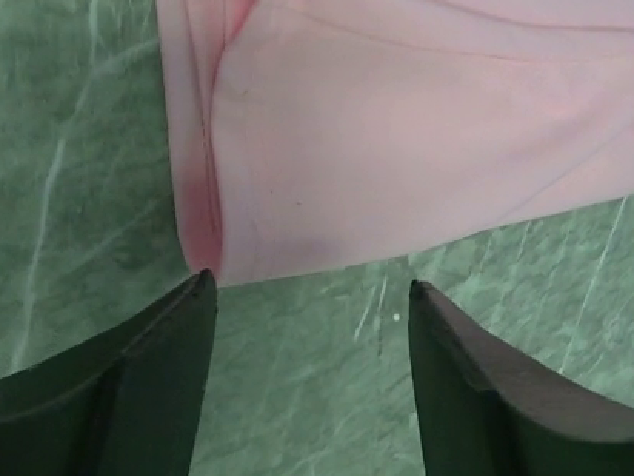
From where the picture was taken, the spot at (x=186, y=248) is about 7.9 inches away.
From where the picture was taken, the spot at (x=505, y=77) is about 10.2 inches away.
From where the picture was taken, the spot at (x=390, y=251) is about 9.7 inches away.
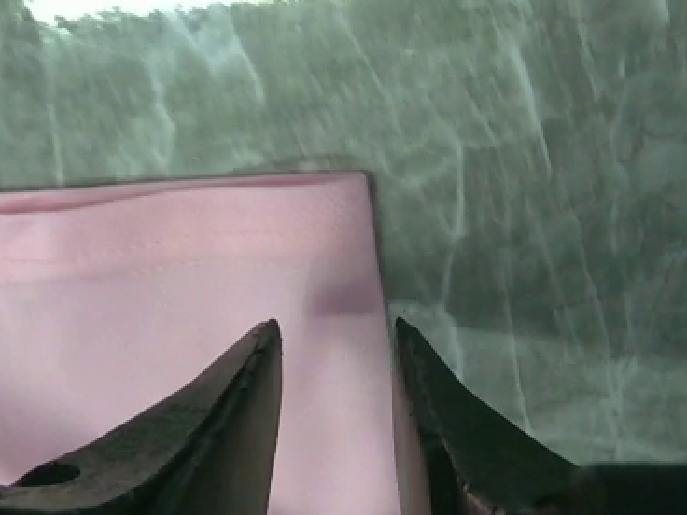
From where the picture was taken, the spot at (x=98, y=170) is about 6.7 inches away.
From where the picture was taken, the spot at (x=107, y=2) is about 6.0 inches away.
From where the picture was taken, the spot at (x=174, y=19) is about 5.8 inches away.
